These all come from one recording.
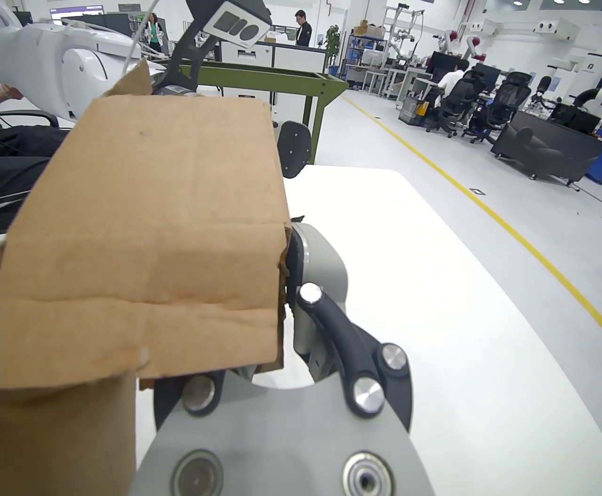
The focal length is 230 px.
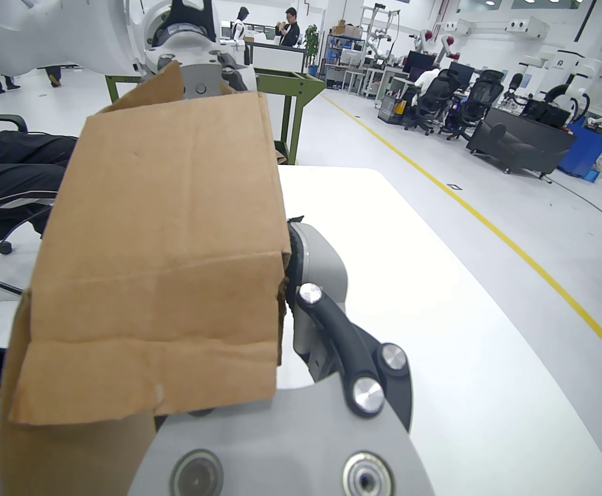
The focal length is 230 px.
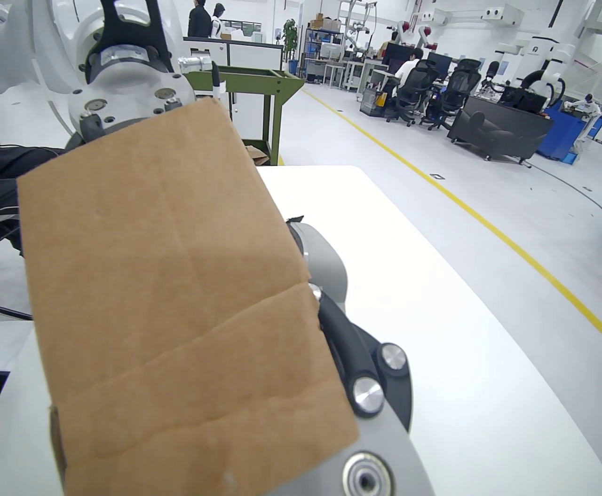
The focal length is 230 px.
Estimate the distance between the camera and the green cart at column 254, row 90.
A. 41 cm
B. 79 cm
B

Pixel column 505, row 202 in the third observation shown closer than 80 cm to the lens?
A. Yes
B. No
B

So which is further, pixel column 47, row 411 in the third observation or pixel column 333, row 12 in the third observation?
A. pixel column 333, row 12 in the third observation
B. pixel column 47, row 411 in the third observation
A

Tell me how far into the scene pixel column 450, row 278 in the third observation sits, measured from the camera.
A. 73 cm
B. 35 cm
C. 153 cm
B

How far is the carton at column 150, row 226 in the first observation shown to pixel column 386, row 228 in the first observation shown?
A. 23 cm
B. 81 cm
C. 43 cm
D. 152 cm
C

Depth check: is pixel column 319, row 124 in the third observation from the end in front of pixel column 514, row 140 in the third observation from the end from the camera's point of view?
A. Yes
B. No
A

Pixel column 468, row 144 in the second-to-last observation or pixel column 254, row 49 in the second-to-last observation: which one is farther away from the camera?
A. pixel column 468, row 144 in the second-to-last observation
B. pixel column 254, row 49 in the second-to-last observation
A

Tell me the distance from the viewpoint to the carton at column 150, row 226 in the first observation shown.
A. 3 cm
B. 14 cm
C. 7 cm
C

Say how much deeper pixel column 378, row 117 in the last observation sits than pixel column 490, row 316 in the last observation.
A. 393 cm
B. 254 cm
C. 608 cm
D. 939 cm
A

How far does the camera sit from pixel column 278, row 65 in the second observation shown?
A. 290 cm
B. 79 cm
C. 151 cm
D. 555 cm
C

